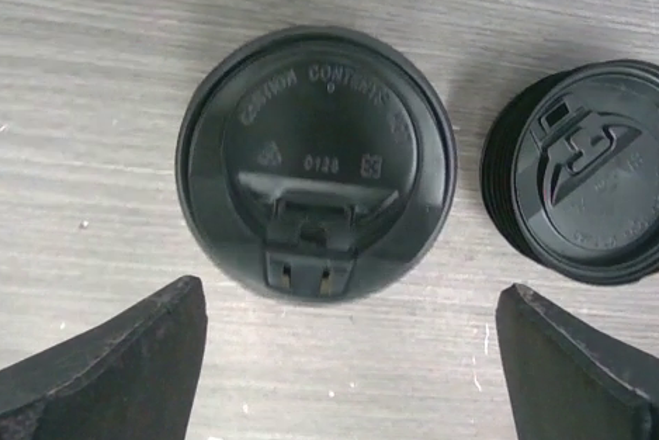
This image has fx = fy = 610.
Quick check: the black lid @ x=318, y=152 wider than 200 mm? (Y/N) N
